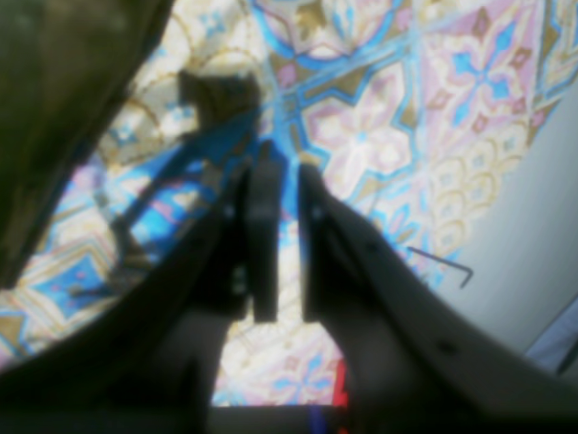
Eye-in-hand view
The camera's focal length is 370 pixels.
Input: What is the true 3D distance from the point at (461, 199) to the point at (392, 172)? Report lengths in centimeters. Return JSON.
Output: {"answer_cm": 7.7}
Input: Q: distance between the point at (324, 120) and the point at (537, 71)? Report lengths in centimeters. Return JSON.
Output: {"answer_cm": 17.0}
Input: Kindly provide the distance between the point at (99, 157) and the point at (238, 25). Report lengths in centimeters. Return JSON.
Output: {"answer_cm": 9.3}
